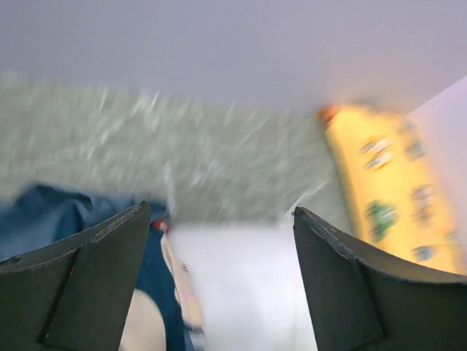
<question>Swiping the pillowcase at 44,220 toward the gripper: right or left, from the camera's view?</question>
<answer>Right</answer>
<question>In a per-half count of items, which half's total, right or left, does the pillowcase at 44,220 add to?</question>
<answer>Left</answer>
